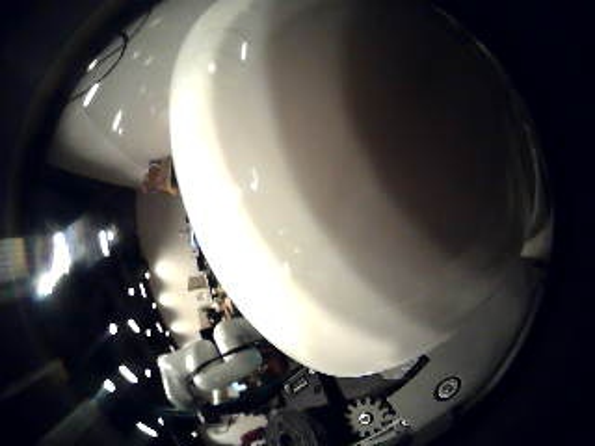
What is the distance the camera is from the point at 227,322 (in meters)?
0.337

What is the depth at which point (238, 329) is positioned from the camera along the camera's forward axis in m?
0.310
